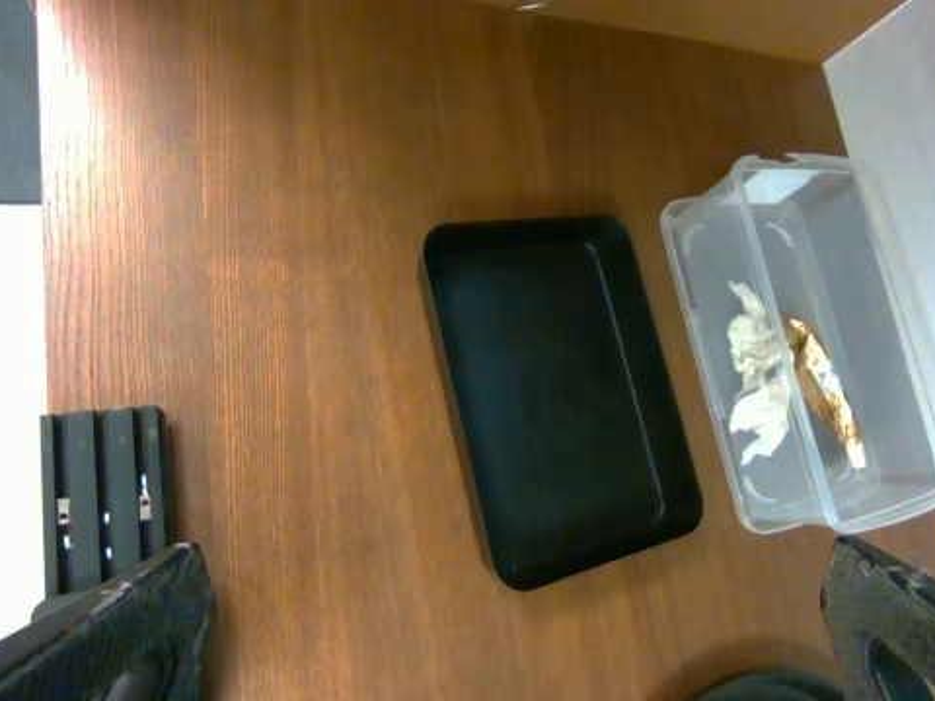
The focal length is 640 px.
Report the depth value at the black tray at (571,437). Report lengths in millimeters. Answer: Roughly 522 mm.
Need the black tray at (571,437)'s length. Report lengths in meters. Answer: Estimated 0.284 m.
